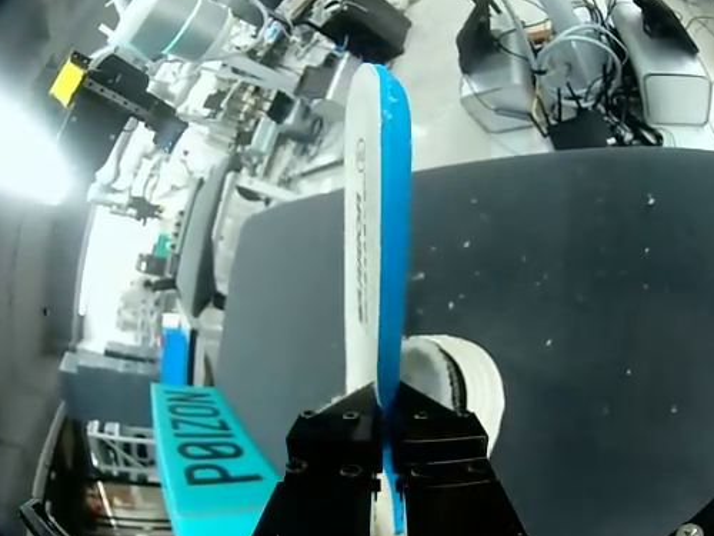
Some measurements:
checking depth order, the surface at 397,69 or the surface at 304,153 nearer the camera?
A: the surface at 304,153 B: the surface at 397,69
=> B
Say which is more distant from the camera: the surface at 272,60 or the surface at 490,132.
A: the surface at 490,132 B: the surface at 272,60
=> B
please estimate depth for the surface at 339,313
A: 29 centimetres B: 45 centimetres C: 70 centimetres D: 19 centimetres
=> A
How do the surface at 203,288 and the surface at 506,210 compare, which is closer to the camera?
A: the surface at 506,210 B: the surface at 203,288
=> A
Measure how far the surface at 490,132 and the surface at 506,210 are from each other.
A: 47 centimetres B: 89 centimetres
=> B
